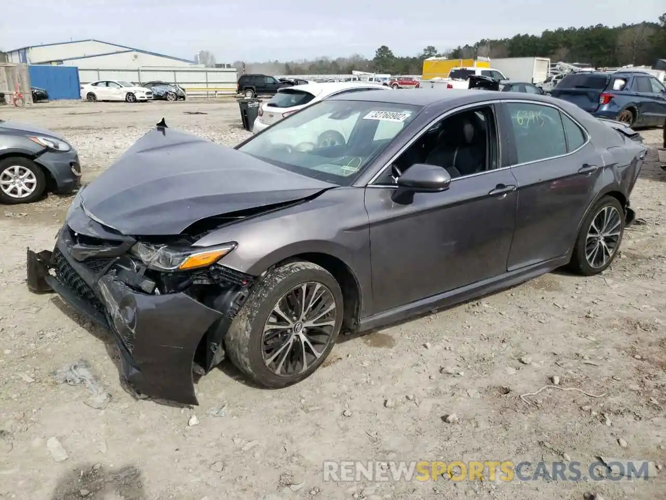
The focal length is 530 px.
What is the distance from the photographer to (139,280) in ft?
9.21

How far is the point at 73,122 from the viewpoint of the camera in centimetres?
1909

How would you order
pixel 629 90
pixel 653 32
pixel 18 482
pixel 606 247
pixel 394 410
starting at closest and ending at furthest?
pixel 18 482 → pixel 394 410 → pixel 606 247 → pixel 629 90 → pixel 653 32

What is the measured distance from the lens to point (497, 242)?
3938 mm

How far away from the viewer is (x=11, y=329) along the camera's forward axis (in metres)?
3.71

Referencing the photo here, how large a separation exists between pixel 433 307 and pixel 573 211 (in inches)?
66.5

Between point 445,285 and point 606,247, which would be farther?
point 606,247

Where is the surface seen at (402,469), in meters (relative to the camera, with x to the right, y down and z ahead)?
(0.35, 1.08, 2.62)

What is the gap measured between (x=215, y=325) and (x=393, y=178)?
146 cm

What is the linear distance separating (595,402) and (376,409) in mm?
1335

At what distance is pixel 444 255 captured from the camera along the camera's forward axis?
3.63 metres

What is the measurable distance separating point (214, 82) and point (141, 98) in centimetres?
1410

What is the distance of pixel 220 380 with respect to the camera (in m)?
3.24

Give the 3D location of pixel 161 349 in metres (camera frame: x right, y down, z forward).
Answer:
(-0.86, 0.50, 2.68)

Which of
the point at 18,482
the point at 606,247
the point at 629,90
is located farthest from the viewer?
the point at 629,90

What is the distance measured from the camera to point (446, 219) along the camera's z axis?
3.56 metres

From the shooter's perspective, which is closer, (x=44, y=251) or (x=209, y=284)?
(x=209, y=284)

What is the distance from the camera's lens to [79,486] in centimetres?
241

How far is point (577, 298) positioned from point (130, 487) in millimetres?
3836

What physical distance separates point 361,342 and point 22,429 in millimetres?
2106

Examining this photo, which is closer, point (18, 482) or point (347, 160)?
point (18, 482)

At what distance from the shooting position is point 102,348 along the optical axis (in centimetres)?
349

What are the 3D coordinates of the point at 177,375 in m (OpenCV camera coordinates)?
(-0.80, 0.64, 2.74)
